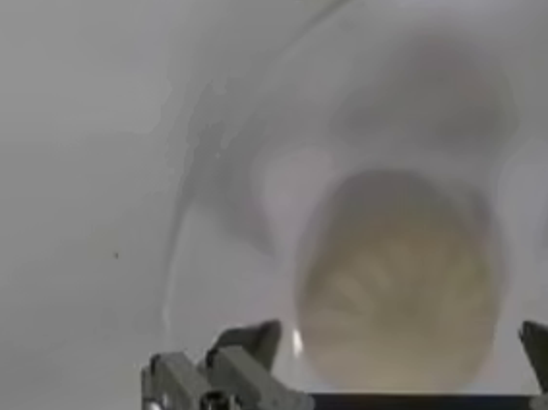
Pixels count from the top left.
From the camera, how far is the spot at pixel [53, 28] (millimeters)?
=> About 283 mm.
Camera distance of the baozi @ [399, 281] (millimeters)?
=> 262 mm or so.
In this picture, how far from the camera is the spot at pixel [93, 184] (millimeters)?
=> The camera is 283 mm from the spot at pixel [93, 184].
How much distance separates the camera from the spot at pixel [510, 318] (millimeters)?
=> I'd say 260 mm.
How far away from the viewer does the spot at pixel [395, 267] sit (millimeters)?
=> Around 262 mm.
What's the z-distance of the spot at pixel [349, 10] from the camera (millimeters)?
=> Estimated at 245 mm.
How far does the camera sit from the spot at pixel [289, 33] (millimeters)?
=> The depth is 270 mm.
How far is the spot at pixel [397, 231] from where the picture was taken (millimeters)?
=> Approximately 261 mm.
